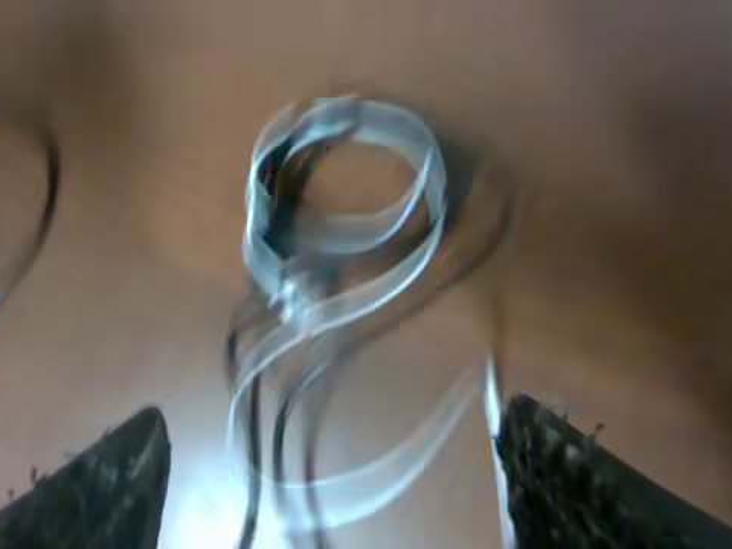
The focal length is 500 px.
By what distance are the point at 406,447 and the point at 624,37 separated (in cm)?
24.9

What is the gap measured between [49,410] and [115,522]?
24.5cm

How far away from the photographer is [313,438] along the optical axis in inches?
10.05

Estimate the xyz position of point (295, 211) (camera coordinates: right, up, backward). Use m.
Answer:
(-0.040, 0.036, -0.276)

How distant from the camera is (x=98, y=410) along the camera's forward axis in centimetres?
26.5

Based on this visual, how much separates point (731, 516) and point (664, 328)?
3.41 inches

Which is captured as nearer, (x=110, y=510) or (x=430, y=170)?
(x=110, y=510)

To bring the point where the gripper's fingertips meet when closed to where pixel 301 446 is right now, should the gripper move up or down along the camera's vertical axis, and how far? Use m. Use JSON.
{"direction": "down", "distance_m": 0.055}

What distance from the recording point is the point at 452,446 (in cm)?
25.1

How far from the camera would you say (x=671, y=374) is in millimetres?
250

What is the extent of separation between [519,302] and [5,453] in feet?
0.976

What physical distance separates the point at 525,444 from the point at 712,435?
21.6 cm

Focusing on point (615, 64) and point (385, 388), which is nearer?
point (385, 388)

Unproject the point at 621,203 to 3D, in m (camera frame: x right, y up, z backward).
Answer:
(0.130, 0.036, -0.265)

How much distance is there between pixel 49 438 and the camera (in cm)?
26.4

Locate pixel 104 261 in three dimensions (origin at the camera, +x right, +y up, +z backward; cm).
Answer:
(-15.5, 0.8, -27.9)

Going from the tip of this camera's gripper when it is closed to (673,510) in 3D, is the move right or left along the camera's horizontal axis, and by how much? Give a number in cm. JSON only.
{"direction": "right", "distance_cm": 4.4}

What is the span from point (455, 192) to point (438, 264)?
4.0cm

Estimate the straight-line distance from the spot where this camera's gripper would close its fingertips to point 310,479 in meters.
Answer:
0.174

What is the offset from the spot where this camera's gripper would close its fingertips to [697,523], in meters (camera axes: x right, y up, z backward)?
(0.046, 0.007, 0.036)

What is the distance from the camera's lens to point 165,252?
0.910 ft

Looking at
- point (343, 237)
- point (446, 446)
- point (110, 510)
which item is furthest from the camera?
point (343, 237)

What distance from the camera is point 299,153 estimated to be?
0.282m

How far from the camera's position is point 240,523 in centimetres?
25.1

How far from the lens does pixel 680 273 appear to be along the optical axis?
0.258m

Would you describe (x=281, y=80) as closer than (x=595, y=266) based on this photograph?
No

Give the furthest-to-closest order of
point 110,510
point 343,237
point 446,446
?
1. point 343,237
2. point 446,446
3. point 110,510
